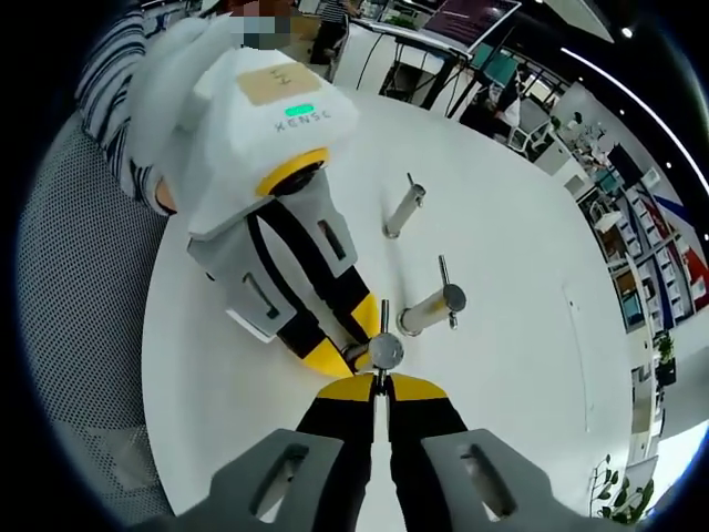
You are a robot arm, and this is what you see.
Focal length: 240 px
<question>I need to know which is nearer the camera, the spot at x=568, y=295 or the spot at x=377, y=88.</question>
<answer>spot at x=568, y=295</answer>
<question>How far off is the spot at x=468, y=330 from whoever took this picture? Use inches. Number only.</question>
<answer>8.3</answer>
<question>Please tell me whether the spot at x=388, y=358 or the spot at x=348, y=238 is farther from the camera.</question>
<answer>spot at x=348, y=238</answer>
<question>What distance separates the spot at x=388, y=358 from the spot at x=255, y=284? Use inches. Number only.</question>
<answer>3.0</answer>
